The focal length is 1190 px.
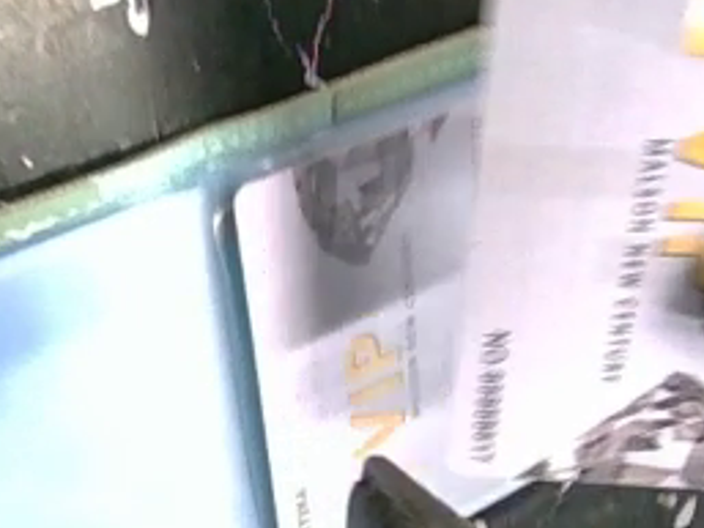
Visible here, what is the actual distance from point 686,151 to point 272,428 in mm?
90

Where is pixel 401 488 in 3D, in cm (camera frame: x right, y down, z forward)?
(0.5, 2.8, 14.6)

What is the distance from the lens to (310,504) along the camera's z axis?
220 mm

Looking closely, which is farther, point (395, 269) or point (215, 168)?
point (395, 269)

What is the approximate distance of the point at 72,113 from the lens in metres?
0.173

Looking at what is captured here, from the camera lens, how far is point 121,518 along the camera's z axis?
19.7 centimetres

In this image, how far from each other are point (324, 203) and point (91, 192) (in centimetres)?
4.1

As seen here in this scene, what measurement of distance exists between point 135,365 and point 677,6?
96 millimetres

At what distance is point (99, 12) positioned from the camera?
170mm

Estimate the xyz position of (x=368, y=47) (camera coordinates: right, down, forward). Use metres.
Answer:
(0.002, -0.036, 0.202)

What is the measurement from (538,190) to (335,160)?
0.052m

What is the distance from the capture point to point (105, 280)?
179 mm

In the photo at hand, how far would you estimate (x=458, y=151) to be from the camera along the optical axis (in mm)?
211

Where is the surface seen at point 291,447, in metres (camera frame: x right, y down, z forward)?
(-0.011, 0.033, 0.212)

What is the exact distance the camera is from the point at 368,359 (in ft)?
0.710

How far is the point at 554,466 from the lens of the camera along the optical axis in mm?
179

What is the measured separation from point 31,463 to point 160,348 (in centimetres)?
2.8

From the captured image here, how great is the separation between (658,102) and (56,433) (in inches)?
3.97

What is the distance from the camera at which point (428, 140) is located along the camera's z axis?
0.206 metres
